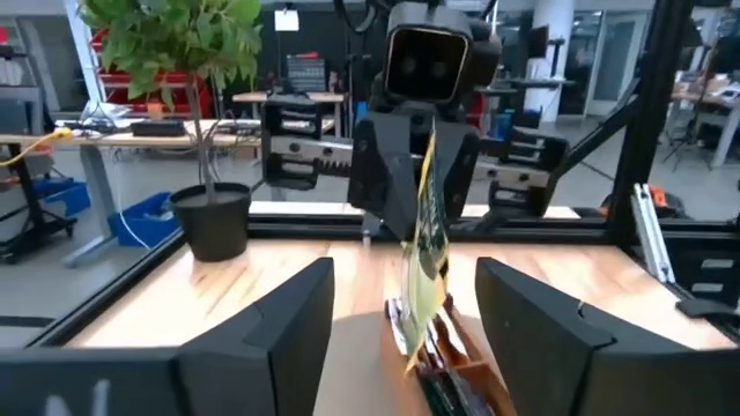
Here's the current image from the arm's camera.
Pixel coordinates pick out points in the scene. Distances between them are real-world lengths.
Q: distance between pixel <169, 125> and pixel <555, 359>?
A string stretched from pixel <169, 125> to pixel <555, 359> would measure 2235 mm.
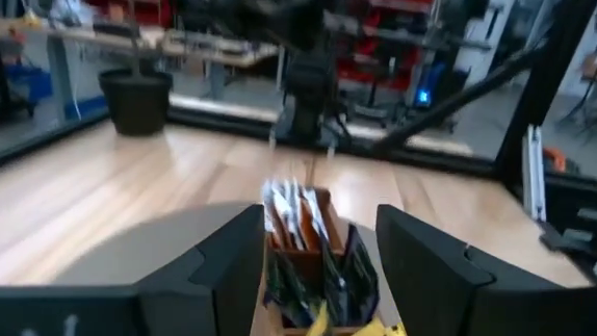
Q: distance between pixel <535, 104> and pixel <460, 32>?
A string stretched from pixel <535, 104> to pixel <460, 32> would measure 3424 mm.
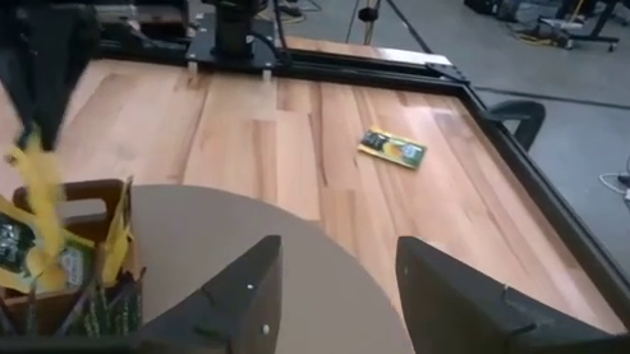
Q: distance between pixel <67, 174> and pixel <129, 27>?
A string stretched from pixel <67, 174> to pixel <129, 27> would measure 291 mm.
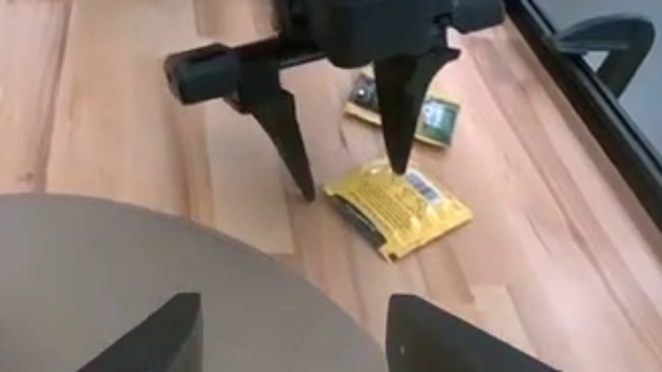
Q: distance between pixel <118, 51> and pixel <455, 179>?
A string stretched from pixel <118, 51> to pixel <455, 179> would measure 244 mm.
